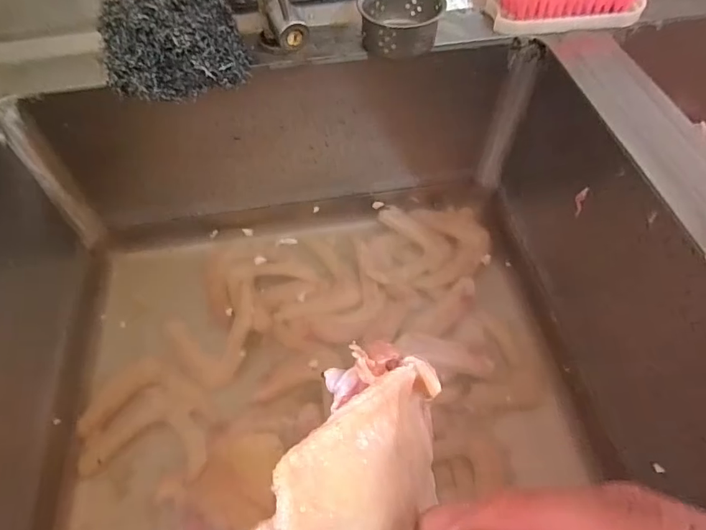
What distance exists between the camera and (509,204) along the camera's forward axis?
1.810 ft

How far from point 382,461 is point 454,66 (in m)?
0.42

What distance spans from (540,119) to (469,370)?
0.26 metres

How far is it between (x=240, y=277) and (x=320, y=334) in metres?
0.12

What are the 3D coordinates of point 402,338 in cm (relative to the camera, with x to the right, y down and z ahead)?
(5.0, 7.7, 49.8)

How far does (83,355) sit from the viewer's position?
0.49 m

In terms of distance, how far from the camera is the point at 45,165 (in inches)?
17.75

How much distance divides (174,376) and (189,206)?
0.19 m

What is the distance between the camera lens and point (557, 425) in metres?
0.46

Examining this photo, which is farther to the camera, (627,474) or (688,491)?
(627,474)

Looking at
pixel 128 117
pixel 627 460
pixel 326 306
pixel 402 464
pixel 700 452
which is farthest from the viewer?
pixel 326 306

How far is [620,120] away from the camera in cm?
36.9

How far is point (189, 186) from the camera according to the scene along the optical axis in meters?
0.53

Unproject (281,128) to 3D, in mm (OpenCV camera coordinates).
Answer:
(-75, -142, 480)

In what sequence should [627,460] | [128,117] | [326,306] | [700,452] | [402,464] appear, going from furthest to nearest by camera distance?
1. [326,306]
2. [128,117]
3. [627,460]
4. [700,452]
5. [402,464]

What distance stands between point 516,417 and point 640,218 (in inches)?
8.91

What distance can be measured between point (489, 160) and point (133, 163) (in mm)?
403

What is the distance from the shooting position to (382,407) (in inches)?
5.98

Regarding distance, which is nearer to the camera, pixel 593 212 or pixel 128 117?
pixel 593 212

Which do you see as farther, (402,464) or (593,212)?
(593,212)

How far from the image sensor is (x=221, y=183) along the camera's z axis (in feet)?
1.74

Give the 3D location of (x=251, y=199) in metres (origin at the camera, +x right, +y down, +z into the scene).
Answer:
(-0.122, -0.078, 0.555)

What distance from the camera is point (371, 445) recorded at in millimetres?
143
